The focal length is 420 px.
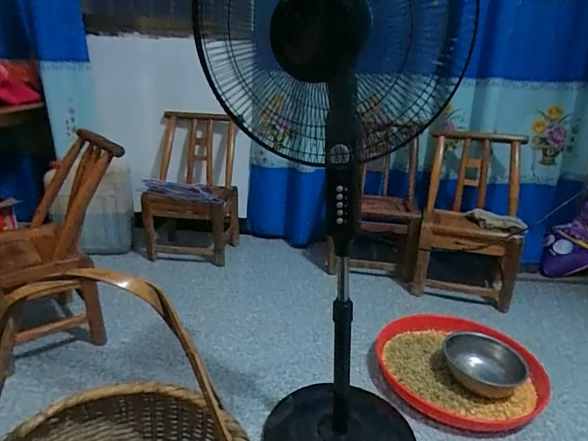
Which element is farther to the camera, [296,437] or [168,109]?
[168,109]

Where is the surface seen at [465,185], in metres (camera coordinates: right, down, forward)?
(0.704, -0.143, 1.738)

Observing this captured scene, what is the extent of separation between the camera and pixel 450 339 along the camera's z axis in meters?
1.245

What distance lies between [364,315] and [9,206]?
134.3cm

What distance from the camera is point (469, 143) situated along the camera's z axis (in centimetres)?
165.1

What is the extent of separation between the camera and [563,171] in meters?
1.853

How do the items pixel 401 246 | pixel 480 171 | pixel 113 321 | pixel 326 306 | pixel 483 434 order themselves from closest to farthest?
1. pixel 483 434
2. pixel 113 321
3. pixel 326 306
4. pixel 480 171
5. pixel 401 246

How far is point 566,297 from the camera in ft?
5.352

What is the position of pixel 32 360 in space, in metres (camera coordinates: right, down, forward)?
(-0.729, 0.391, 1.185)

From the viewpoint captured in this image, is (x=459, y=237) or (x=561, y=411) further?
(x=459, y=237)

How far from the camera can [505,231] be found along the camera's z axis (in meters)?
1.494

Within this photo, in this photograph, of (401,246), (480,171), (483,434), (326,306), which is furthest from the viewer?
(401,246)

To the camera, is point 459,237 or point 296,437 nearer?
point 296,437

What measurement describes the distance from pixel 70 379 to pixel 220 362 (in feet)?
1.305

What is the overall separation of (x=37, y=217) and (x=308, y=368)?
44.34 inches

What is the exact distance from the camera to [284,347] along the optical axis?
1314mm

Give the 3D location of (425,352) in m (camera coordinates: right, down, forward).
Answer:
(0.392, 0.392, 1.264)

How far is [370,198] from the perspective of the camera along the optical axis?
1.730 metres

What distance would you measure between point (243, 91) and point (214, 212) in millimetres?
1020

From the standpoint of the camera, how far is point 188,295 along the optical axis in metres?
1.547

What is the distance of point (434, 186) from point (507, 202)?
1.128 feet

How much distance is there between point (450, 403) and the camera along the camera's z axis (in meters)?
1.096

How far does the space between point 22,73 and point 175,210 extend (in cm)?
70.0
